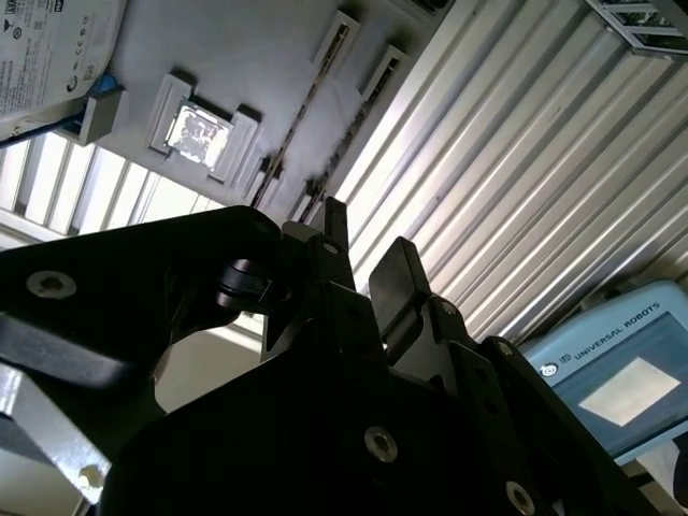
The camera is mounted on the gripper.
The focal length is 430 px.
[request] Tell me which of pixel (567,291) and pixel (54,163) sits nearer to the lens.
[reply] Pixel (54,163), I think.
[request] Between pixel (86,80) and pixel (567,291), what's the distance in millimetres?
[reply] Roughly 403 mm.
[request] How much distance lies between pixel (429,86) and pixel (627,447), point to point in millimetres?
[reply] Estimated: 436 mm.
[request] What distance is there between pixel (357,71) and pixel (524,496) in millimetres?
[reply] Around 267 mm, point to point.
[request] From where this photo was taken, how far away is pixel (524,496) in millimetres?
[reply] About 64 mm.
